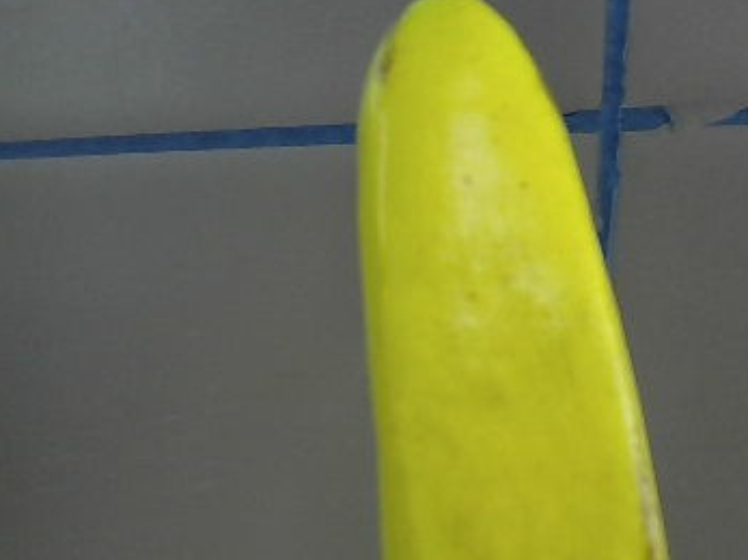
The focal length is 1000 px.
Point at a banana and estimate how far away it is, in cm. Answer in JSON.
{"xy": [522, 530], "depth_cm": 12.0}
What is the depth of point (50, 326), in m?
0.517
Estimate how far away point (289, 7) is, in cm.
48.8
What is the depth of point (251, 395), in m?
0.466
